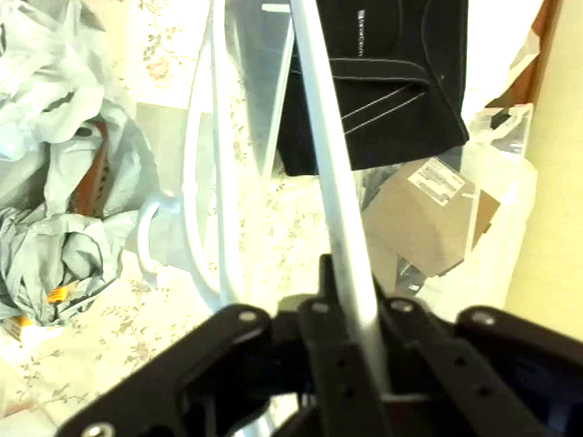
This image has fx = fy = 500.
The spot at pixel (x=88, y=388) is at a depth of 642mm.
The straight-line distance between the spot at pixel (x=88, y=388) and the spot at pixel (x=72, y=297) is 243mm.
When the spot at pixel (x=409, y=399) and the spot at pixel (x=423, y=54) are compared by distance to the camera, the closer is the spot at pixel (x=409, y=399).
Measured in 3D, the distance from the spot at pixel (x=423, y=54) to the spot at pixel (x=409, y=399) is 836mm.
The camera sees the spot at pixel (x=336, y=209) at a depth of 142mm.
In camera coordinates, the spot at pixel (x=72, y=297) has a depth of 463mm.
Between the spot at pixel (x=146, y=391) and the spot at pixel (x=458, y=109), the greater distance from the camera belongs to the spot at pixel (x=458, y=109).
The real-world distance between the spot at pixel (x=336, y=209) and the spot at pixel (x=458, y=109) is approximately 833mm.
